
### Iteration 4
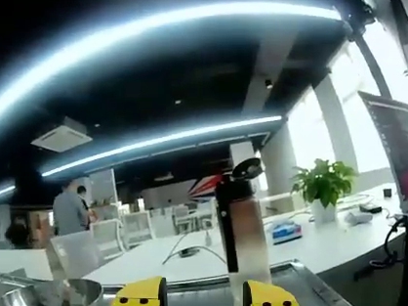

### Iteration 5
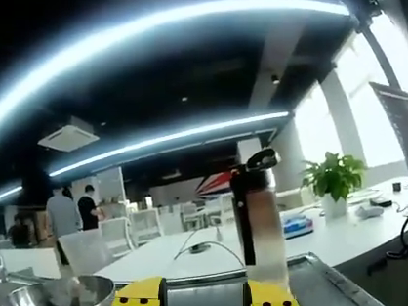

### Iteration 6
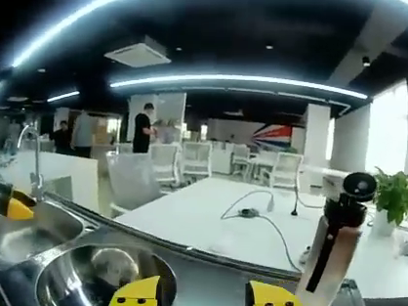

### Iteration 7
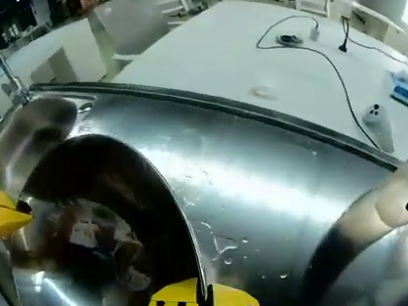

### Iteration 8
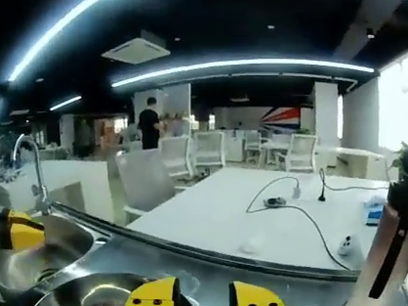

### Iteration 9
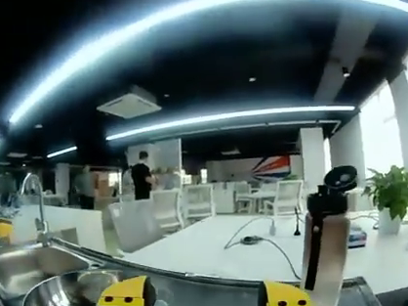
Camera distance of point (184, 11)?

1.94m

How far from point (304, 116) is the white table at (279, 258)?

4.79m

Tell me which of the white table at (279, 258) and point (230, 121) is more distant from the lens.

point (230, 121)

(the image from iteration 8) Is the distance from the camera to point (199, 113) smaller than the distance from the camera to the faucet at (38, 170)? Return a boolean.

false

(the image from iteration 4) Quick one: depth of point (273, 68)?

3.20m

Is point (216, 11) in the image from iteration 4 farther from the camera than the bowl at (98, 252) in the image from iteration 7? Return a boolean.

true

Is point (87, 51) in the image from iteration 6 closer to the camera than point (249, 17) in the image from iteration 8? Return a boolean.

false

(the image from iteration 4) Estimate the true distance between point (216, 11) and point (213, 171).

3.94m

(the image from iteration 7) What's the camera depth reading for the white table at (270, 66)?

0.50m

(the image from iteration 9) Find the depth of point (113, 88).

3.29m

